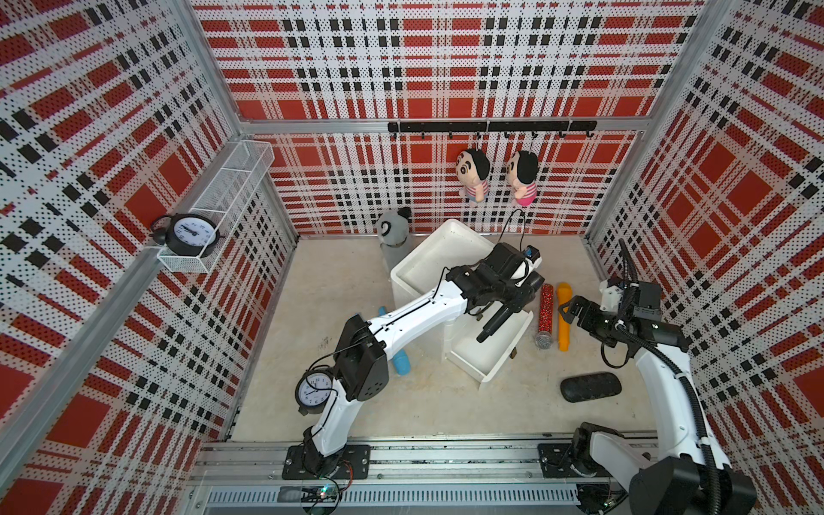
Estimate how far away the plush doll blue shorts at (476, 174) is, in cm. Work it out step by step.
Edge pixels: (465, 150), (486, 198)
Physical size ~ 16.0 cm
Apparent size = sqrt((486 - 465)**2 + (198 - 150)**2) = 52 px
Focal length ~ 310 px
Depth = focal length * physical size / apparent size = 310 * 16.0 / 52 = 95.4 cm
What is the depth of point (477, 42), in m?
0.77
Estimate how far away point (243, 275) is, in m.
0.95
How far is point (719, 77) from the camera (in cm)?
72.6
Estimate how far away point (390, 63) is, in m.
0.81
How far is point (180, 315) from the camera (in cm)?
71.6
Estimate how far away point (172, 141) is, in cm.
70.0
